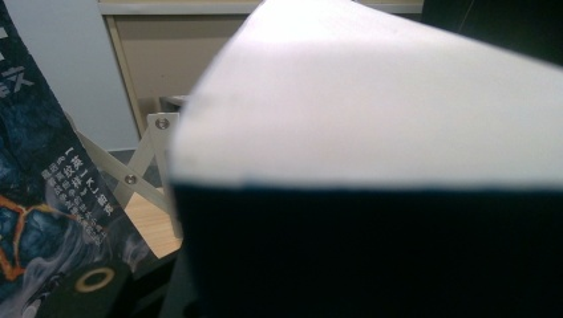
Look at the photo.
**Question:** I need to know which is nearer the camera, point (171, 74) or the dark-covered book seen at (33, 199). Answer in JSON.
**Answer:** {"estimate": "dark-covered book seen at (33, 199)"}

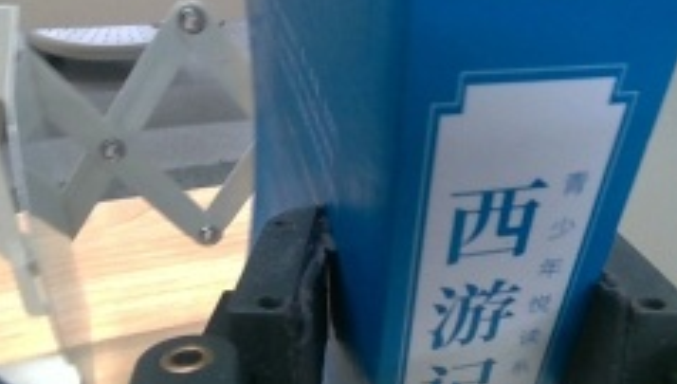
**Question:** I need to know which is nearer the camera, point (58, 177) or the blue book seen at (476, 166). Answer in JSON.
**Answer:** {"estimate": "blue book seen at (476, 166)"}

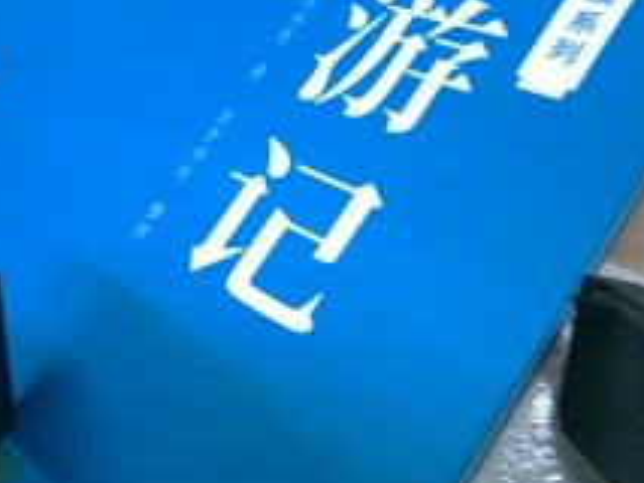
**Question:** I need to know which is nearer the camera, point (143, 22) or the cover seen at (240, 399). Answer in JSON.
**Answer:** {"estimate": "cover seen at (240, 399)"}

